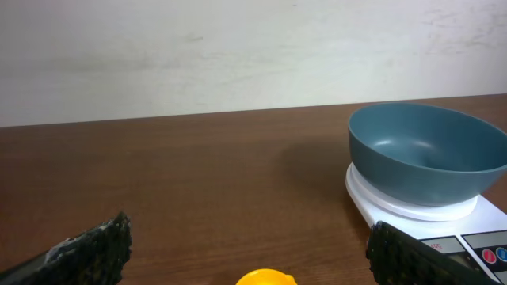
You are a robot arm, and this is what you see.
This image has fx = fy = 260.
[request] Compute the x-y correction (gripper frame, no approach) needed to point the gripper at the yellow scoop. No need to be exact.
[reply] Right 0.01 meters; down 0.13 meters.
[request] Report the depth value at the scale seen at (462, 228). No need to be exact.
[reply] Around 0.27 meters.
[request] The gripper tips — how far from the bowl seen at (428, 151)? No need to be exact.
[reply] Around 0.36 meters.
[request] Distance the end effector must still advance to come level with the yellow scoop? No need to be exact.
[reply] Around 0.08 meters.
[request] Estimate the left/right move needed to align the gripper with the scale. No need to be exact.
[reply] Right 0.23 meters.
